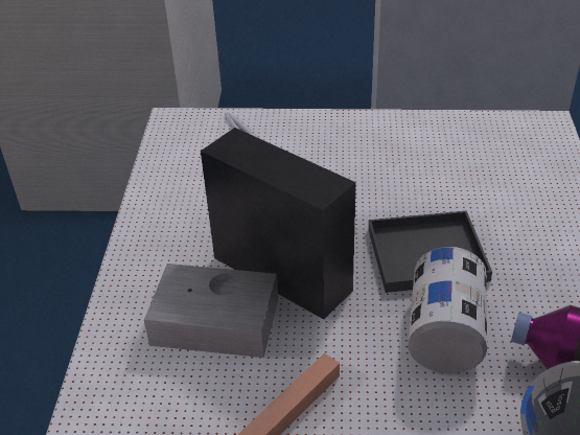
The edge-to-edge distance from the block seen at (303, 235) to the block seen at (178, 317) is 0.6 cm.
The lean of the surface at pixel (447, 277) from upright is 83 degrees.
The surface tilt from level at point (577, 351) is 54 degrees.
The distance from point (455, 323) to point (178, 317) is 26.9 cm.
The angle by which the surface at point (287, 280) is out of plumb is 0 degrees.
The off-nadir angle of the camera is 50 degrees.
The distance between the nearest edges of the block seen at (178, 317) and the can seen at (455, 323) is 14.1 cm.
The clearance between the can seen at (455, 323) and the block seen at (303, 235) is 6.4 cm.
